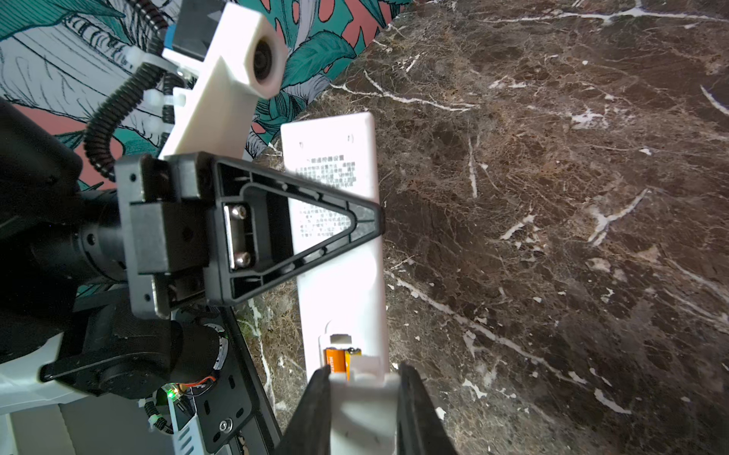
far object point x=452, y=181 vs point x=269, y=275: Point x=452, y=181.
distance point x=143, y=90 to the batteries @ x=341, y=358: 17.6 cm.
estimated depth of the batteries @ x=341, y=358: 13.5 cm.
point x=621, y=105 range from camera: 27.5 cm.
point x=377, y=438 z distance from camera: 9.0 cm.
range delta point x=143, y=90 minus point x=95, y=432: -22.0 cm.
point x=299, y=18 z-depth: 46.3 cm.
